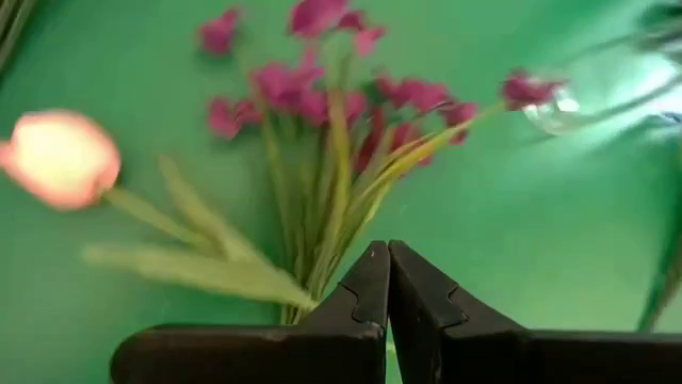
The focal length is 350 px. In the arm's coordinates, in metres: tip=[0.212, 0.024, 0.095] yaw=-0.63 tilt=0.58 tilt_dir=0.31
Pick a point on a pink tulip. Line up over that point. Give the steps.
Pink tulip: pixel (59, 155)
Where the gripper would land: (301, 245)
Offset right in the picture ≈ -0.119 m
Offset up in the picture ≈ 0.044 m
Picture right, in the arm's axes = (cos(yaw), sin(yaw)) = (cos(-0.63), sin(-0.63)) = (0.808, -0.589)
Picture up, in the arm's axes = (-sin(yaw), cos(yaw)) = (0.589, 0.808)
Move = offset right × picture right + offset up × picture up = -0.119 × (0.808, -0.589) + 0.044 × (0.589, 0.808) = (-0.070, 0.106) m
Goal = tip + move = (0.212, 0.024) + (-0.070, 0.106) = (0.142, 0.130) m
Distance to move = √((-0.070)² + 0.106²) = 0.127 m
Lined up to begin with (within 0.02 m)? 0.127 ≥ 0.02, so no
